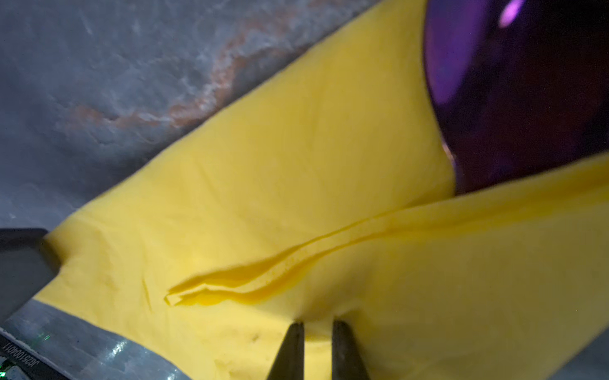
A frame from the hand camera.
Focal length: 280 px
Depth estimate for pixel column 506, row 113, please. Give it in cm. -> I'd estimate 5.1 cm.
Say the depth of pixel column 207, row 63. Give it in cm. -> 7.4 cm or so.
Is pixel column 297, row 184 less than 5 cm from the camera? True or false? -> False.
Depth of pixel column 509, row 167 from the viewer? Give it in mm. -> Depth: 54 mm.
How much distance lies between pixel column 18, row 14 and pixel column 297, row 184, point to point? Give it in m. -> I'd say 0.107 m.
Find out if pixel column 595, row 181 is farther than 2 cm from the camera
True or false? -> True.
